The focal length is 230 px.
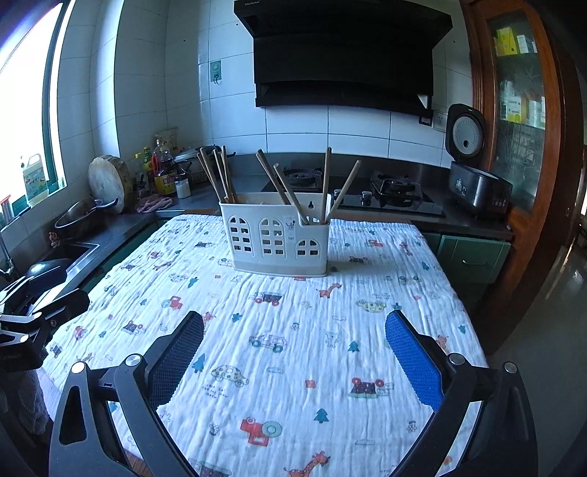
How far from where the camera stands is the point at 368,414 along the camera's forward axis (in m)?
0.20

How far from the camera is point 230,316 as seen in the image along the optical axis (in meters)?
0.34

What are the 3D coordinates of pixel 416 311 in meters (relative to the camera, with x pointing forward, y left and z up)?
(0.328, -0.208, -0.102)

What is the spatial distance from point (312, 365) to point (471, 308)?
3.276 ft

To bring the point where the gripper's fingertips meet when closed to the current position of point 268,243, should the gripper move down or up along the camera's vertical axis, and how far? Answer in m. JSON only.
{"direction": "up", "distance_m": 0.048}

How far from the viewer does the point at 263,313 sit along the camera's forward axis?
345 mm

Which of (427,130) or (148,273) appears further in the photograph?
(427,130)

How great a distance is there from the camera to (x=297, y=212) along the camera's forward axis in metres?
0.36

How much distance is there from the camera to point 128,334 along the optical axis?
0.952 ft

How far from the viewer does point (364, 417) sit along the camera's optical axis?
0.20 meters

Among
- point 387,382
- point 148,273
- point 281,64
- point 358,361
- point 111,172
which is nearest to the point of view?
point 387,382

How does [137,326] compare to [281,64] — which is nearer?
[137,326]

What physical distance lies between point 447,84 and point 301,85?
811 mm

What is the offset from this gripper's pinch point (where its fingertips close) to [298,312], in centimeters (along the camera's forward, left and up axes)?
(21.7, -0.9, -6.1)

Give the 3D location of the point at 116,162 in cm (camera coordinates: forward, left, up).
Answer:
(69.1, 74.8, 37.3)

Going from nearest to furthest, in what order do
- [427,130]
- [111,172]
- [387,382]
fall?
[387,382] < [111,172] < [427,130]

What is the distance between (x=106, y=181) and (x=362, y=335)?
1.12 metres

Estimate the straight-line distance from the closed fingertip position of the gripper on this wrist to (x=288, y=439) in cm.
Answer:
17.5

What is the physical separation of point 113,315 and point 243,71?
4.059ft

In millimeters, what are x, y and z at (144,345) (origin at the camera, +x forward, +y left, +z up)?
(279, 235, -151)

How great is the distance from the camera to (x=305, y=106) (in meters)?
0.99

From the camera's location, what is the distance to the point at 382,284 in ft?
1.30

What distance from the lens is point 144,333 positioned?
0.30 m

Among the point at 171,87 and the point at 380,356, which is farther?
the point at 171,87

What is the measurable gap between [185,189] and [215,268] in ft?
2.13

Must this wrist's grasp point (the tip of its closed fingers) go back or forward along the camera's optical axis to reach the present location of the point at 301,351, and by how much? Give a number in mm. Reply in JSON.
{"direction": "forward", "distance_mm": 155}

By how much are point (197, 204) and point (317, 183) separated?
19.64 inches
